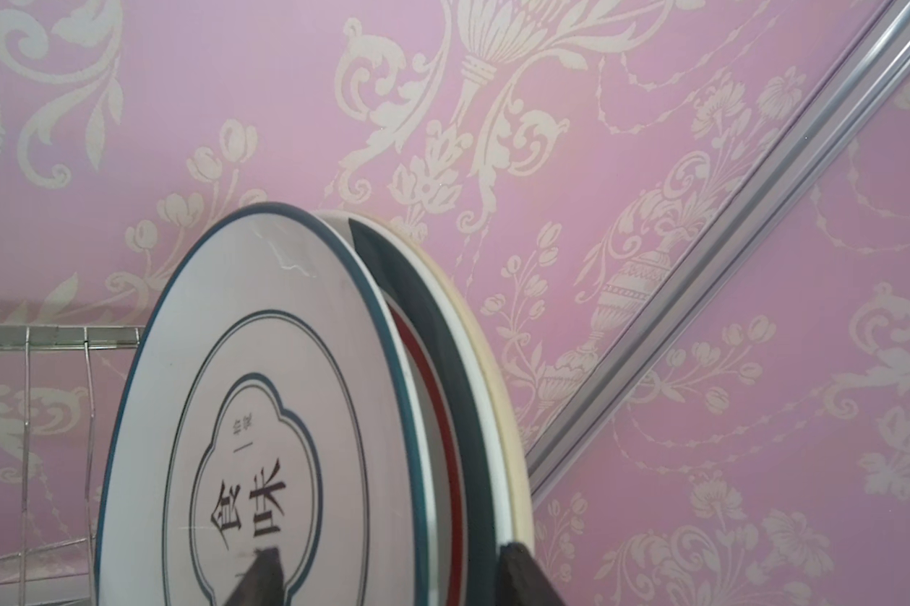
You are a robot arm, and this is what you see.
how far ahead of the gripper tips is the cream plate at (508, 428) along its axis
3.0 centimeters.
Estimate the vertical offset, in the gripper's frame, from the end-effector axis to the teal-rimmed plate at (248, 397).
2.3 centimeters down.
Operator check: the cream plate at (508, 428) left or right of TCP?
Right.
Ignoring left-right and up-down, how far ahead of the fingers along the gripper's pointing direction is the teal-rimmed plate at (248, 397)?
8.0 centimeters.
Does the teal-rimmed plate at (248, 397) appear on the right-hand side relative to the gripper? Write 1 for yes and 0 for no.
0
